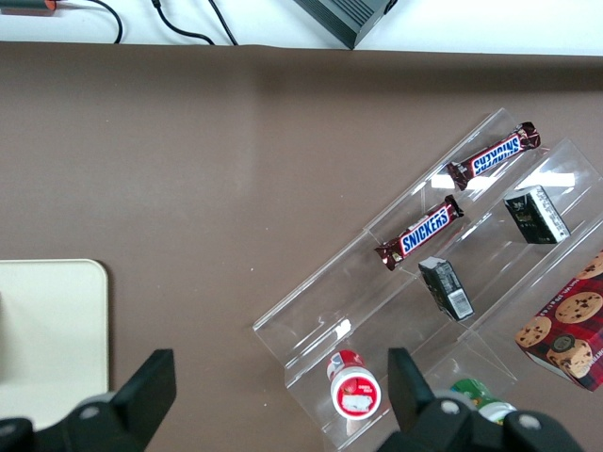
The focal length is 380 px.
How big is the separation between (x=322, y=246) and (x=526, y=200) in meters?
0.28

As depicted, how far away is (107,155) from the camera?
58.5 centimetres

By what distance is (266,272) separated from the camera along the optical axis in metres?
0.59

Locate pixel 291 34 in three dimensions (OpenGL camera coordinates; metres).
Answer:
(-0.025, 0.302, -0.599)

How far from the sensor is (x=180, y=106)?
1.936ft

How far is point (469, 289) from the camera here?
0.58 metres

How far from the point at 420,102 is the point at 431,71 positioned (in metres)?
0.06

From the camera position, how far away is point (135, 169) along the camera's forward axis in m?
0.59

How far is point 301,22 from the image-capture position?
1.960 ft

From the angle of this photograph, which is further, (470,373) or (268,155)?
(268,155)

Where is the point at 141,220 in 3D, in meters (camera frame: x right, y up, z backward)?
(-0.257, 0.004, -0.583)

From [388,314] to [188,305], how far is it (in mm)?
311

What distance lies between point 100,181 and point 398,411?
0.59m

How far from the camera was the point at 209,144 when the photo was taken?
591 millimetres

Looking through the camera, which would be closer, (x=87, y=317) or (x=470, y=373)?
(x=470, y=373)

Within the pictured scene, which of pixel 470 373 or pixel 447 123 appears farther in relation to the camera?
pixel 447 123

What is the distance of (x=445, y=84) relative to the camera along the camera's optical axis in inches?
23.97

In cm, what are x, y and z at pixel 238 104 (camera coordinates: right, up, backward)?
(-10.9, 19.0, -59.4)

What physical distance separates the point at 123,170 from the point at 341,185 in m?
0.34

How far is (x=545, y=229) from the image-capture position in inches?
17.24

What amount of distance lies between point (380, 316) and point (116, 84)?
549 mm
